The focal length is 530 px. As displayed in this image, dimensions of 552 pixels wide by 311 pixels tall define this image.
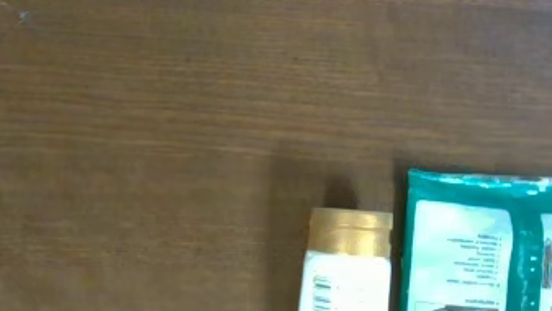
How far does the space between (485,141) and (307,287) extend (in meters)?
0.16

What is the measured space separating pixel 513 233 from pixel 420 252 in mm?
60

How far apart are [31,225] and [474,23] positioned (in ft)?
1.02

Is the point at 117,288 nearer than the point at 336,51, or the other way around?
the point at 117,288

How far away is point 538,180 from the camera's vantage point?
34.9 centimetres

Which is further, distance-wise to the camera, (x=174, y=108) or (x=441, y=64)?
(x=441, y=64)

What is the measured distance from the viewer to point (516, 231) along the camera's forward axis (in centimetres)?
33.5

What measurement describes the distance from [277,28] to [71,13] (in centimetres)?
12.9

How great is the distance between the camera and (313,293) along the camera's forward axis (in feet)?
0.98

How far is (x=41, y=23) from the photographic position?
0.33 metres

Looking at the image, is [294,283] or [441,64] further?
[441,64]

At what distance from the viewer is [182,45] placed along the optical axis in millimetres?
337

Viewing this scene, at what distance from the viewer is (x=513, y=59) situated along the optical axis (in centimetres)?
36.3

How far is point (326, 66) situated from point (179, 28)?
96mm

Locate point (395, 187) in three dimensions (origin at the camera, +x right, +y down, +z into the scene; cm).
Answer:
(7.6, 2.1, 34.7)

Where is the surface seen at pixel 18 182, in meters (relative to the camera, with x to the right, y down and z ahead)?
(-0.158, 0.017, 0.318)

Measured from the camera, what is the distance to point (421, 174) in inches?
13.50

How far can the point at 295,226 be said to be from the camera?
1.106 ft

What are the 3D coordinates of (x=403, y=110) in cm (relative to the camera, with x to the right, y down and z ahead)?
(8.2, -2.8, 35.2)

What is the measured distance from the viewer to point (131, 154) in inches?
12.91

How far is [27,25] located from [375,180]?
0.784ft
